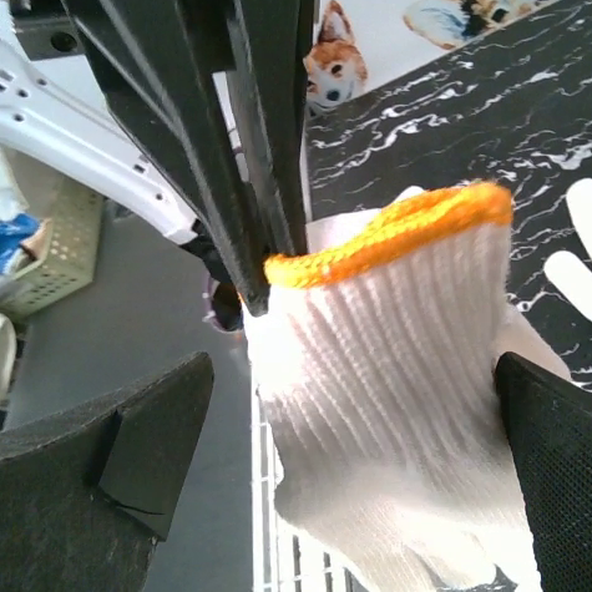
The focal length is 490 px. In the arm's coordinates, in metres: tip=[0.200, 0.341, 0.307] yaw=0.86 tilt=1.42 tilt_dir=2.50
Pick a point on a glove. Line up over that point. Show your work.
Glove: at (379, 339)
Going straight down, the gripper lands at: (354, 362)
Gap right in the picture ~ 0.025 m
Gap up in the picture ~ -0.017 m, ignoring height (the point only appears above the landing spot because of the viewpoint)
Picture right, in the arm's axes = (cos(yaw), sin(yaw)) = (cos(0.86), sin(0.86)) = (0.652, 0.758)
Picture up, in the arm's axes = (-sin(yaw), cos(yaw)) = (-0.758, 0.652)
Move = gap right * picture right + gap up * picture up = 0.025 * (0.652, 0.758) + (-0.017) * (-0.758, 0.652) = (0.029, 0.008) m
Target = tip + move = (0.200, 0.341) + (0.029, 0.008) = (0.229, 0.349) m
Length of the move = sqrt(0.029**2 + 0.008**2) = 0.030 m
Lined up before moving (within 0.02 m)? 0.030 >= 0.02, so no
